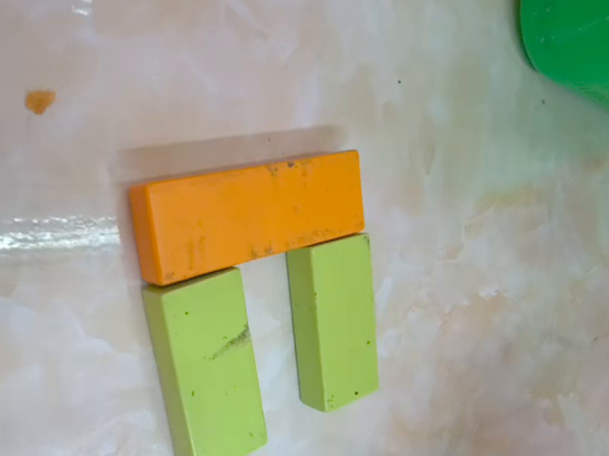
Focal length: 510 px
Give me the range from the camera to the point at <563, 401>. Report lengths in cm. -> About 34 cm.
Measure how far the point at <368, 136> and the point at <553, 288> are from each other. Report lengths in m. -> About 0.17 m.
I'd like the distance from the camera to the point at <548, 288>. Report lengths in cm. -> About 32 cm.
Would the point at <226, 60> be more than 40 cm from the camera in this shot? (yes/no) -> No.
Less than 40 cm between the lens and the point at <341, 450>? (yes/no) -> Yes.
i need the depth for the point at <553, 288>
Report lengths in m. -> About 0.32 m.
